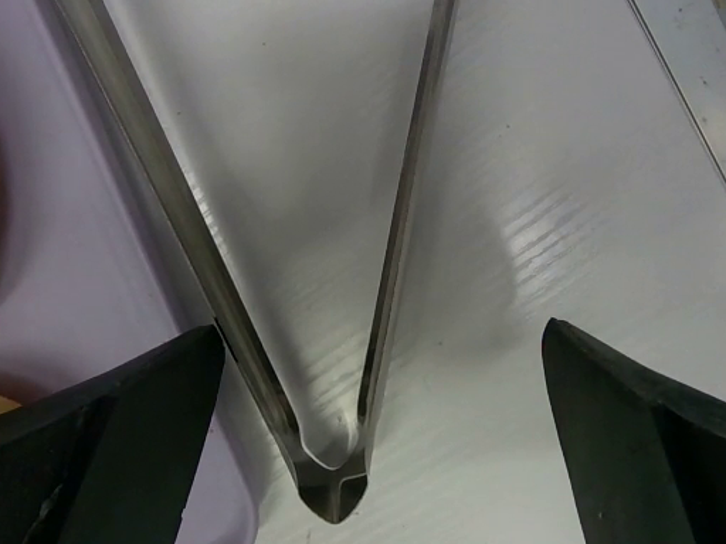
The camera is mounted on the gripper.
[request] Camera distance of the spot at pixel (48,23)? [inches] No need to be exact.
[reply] 6 in.
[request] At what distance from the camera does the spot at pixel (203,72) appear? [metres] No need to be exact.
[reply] 0.15 m.
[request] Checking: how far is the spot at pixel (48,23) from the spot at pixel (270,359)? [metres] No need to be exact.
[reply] 0.11 m.
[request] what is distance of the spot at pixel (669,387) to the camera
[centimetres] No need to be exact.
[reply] 9 cm.
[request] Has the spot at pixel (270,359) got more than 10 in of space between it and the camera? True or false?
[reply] False.
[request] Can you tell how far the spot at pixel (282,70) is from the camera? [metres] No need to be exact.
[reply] 0.15 m.
